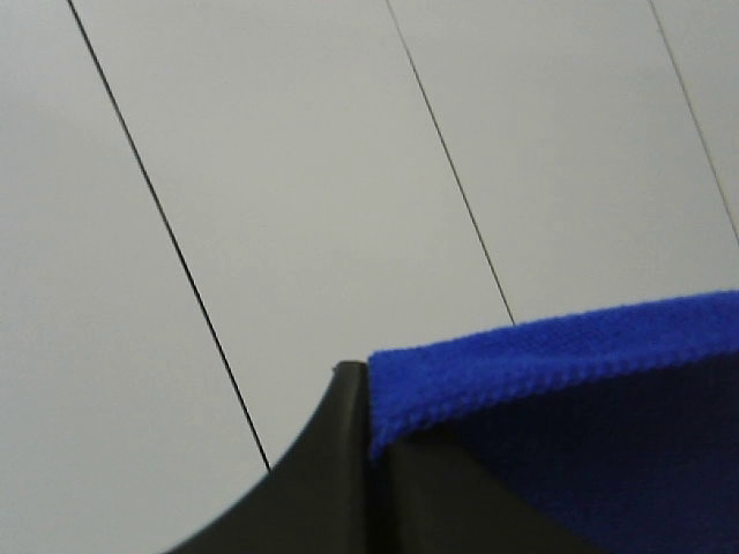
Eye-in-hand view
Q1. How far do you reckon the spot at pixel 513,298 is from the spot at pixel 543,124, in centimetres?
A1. 24.8 centimetres.

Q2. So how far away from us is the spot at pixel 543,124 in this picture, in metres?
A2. 0.802 metres.

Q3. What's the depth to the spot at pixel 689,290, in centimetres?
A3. 85.1 centimetres.

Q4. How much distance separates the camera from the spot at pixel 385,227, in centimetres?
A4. 74.1 centimetres.

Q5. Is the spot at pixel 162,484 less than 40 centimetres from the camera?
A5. No.

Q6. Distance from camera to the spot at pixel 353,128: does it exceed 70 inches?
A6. No.

